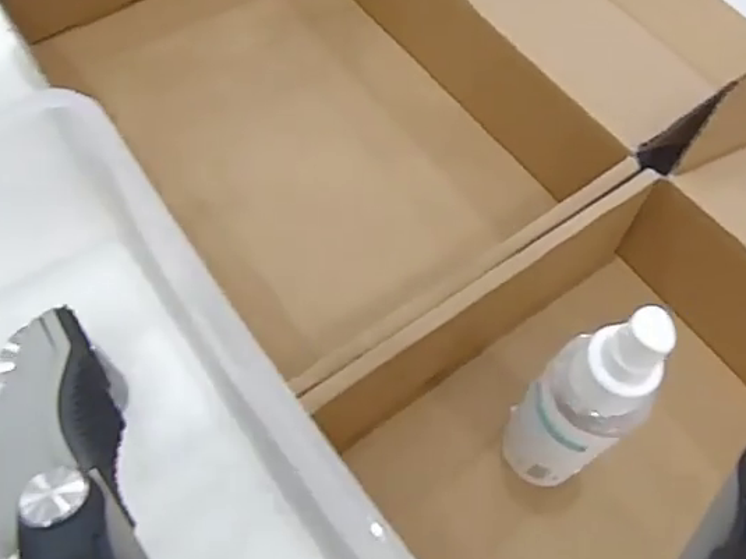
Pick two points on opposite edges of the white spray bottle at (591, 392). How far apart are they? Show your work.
Physical span ≈ 3.9 cm
Edges: (555, 352), (629, 434)
Apparent span = √((629 − 555)² + (434 − 352)²) = 110 px
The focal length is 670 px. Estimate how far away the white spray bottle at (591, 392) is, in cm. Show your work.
Depth = focal length × physical span ÷ apparent span = 670 × 3.9 ÷ 110 = 23.8 cm
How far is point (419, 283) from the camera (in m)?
0.356
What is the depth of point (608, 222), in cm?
32.7
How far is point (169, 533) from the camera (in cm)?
28.5
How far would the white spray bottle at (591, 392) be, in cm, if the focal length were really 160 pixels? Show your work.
Depth = focal length × physical span ÷ apparent span = 160 × 3.9 ÷ 110 = 5.7 cm
